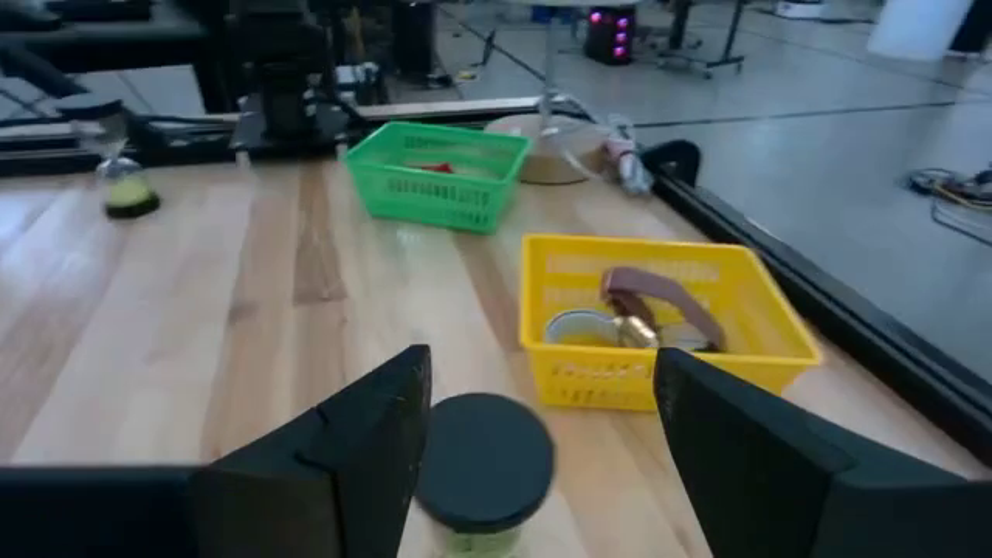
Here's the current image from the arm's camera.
### Please estimate the fingertips' distance from the brown strap at [628, 281]. I need it in cm.
20.9

